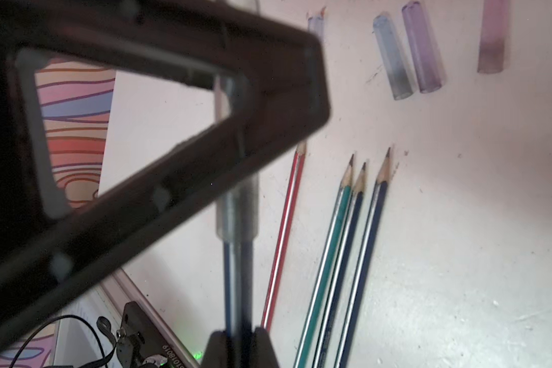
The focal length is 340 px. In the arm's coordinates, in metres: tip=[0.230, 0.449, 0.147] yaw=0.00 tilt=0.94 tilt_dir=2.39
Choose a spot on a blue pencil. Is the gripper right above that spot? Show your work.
Blue pencil: pixel (239, 281)
Going straight down, the gripper lands at: (416, 275)
Error right in the image ≈ 0.009 m (as if seen from straight overhead; perspective puts the point's pixel left of the landing spot)
Error up in the image ≈ 0.020 m
Image right, in the arm's axes = (cos(yaw), sin(yaw)) = (cos(0.00), sin(0.00)) = (1.000, 0.000)
Image up, in the arm's axes = (-sin(yaw), cos(yaw)) = (0.000, 1.000)
Move = error right × image right + error up × image up = 0.009 × (1.000, 0.000) + 0.020 × (0.000, 1.000) = (0.009, 0.020) m
Goal = tip + move = (0.230, 0.449) + (0.009, 0.020) = (0.239, 0.469) m
Length of the move = √(0.009² + 0.020²) = 0.022 m
Lined up (within 0.02 m)? 0.022 ≥ 0.02, so no
